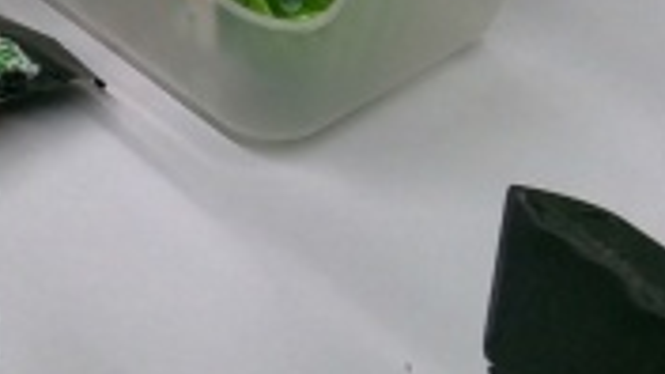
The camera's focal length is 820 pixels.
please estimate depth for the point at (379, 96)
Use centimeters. 29.1 centimeters.
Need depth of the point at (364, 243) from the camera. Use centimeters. 23.8 centimeters.
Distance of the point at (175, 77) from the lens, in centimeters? 26.0 centimeters.
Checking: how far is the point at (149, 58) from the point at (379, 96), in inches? 3.2 inches.
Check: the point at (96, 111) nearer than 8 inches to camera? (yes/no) No.
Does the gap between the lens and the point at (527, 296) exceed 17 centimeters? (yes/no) No.
